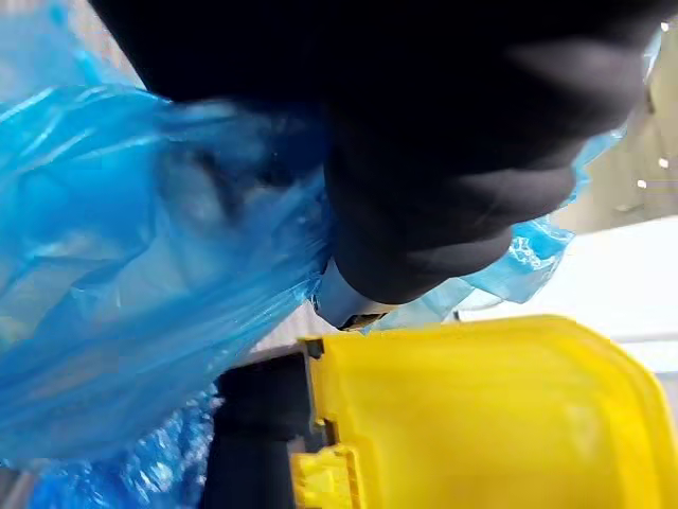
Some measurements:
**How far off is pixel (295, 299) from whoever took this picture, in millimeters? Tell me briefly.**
Roughly 117 mm.

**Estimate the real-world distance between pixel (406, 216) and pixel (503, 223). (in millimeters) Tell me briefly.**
Somewhere around 22 mm.

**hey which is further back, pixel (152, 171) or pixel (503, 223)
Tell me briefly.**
Pixel (152, 171) is more distant.

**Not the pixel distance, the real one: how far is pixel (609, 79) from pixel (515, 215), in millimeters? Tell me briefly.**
28 mm or so.

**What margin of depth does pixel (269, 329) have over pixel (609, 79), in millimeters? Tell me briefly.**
by 71 mm

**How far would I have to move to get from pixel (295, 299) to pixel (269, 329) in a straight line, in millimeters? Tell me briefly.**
Close to 17 mm.

